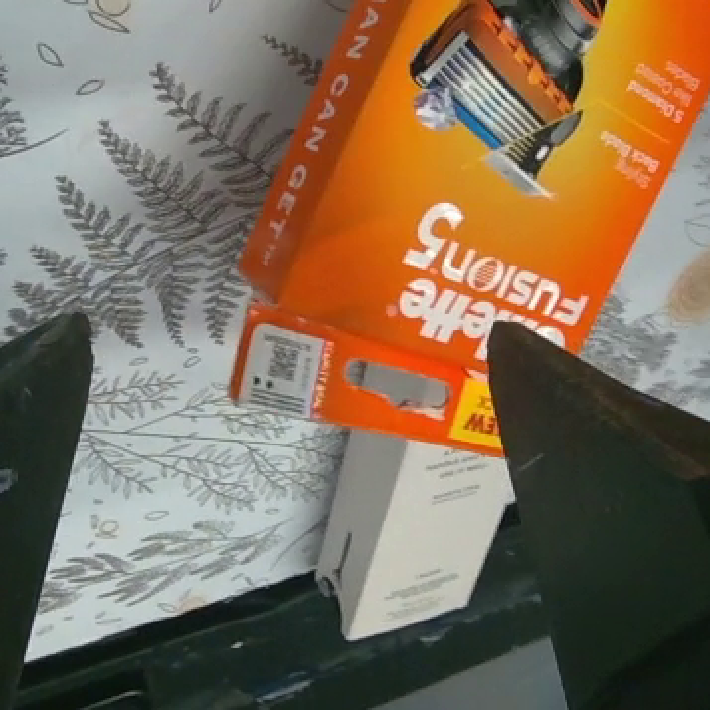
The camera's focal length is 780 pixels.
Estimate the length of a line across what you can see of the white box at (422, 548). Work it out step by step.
True size ≈ 6.3 cm
Endpoints: (329, 526), (482, 563)
Size in pixels = √((482 - 329)² + (563 - 526)²) = 157 px
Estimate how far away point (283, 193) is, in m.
0.174
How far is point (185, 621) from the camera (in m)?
0.318
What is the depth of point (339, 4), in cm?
20.0
